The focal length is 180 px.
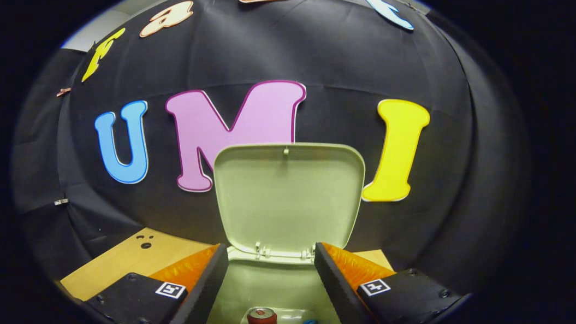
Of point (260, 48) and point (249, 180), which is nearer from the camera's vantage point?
point (249, 180)

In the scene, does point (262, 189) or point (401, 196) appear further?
point (401, 196)

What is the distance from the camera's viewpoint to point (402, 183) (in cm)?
40.2

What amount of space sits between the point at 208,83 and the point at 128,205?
0.671 m

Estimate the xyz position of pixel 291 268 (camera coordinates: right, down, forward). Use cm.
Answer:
(1.2, 20.1, 24.5)

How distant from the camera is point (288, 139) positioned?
0.379 m

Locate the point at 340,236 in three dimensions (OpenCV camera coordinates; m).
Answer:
(0.080, 0.122, 0.228)

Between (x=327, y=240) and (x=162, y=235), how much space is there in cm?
78.1

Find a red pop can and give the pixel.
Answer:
[262,321]

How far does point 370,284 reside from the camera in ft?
0.203

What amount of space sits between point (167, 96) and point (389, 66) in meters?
0.561

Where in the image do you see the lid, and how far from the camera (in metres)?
(290, 197), 0.219 metres

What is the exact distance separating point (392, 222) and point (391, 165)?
0.729 ft

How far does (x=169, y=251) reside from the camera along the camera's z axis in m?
0.503

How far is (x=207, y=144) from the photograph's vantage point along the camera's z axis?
0.388 metres

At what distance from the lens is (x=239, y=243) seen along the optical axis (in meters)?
0.242

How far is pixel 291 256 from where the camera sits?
0.237 meters

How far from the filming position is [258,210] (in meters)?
0.226

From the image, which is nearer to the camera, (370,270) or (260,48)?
(370,270)
